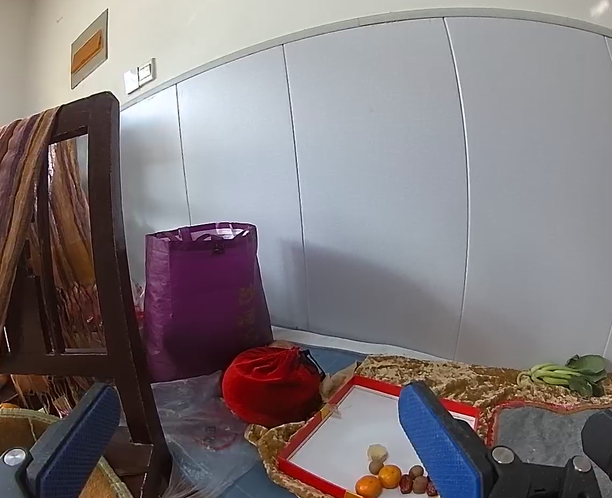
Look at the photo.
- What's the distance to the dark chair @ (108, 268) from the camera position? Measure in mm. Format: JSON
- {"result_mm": 353}
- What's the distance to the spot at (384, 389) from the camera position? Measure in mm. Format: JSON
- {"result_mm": 586}
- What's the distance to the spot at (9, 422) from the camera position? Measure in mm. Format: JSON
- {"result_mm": 259}
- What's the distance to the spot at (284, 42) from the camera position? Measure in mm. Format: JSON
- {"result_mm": 716}
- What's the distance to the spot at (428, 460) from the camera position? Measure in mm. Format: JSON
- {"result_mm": 81}
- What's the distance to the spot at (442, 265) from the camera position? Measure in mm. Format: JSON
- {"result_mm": 668}
